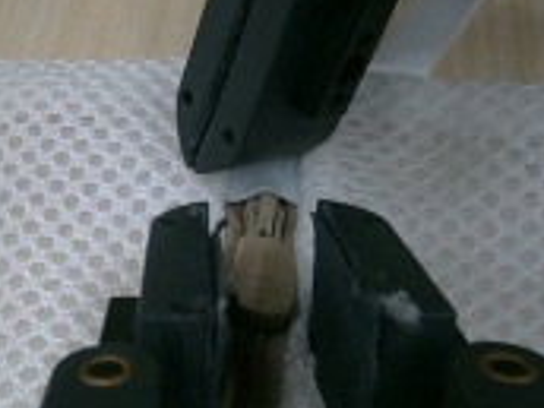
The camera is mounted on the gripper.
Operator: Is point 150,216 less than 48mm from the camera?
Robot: no
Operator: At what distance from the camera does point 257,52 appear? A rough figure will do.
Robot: 103mm
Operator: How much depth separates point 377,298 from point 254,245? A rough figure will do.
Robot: 26mm
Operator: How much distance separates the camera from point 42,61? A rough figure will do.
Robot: 137mm
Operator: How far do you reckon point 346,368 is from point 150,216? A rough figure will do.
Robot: 49mm
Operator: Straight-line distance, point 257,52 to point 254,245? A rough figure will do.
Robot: 29mm
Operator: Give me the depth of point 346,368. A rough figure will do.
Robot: 79mm
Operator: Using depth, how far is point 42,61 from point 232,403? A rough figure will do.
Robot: 84mm
